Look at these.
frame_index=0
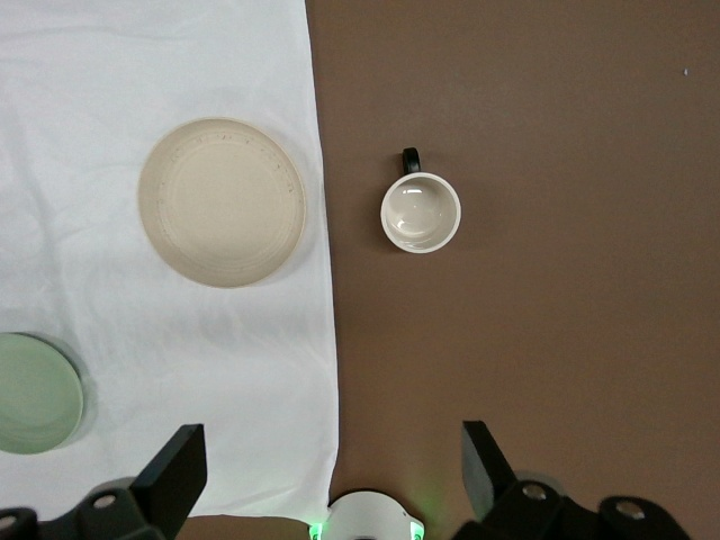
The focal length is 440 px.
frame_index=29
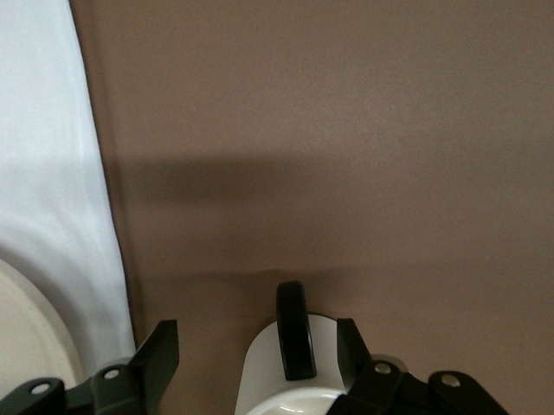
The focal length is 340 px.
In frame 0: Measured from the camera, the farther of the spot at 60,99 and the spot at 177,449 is the spot at 60,99.
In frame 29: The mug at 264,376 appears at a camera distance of 7.2 inches.
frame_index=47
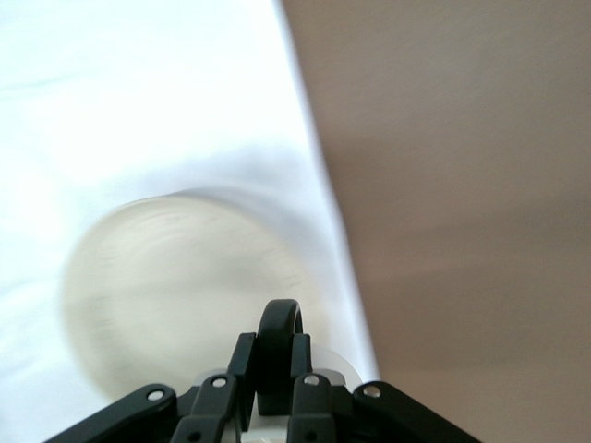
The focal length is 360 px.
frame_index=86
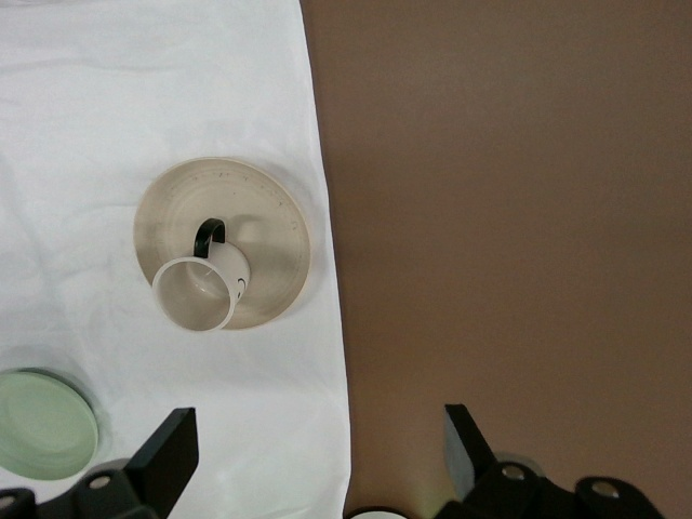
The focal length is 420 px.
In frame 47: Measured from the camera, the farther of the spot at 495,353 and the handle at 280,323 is the spot at 495,353.
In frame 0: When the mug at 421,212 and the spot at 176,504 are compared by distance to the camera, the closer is the spot at 176,504.
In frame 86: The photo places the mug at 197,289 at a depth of 22.7 inches.
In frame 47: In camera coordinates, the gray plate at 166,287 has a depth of 12.6 inches.
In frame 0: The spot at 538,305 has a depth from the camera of 25.0 inches.
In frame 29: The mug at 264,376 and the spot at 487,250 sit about 6.8 inches from each other.
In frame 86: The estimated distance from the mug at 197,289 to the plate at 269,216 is 5.8 inches.
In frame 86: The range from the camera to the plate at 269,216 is 21.2 inches.
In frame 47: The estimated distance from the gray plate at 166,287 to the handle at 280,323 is 7.3 inches.
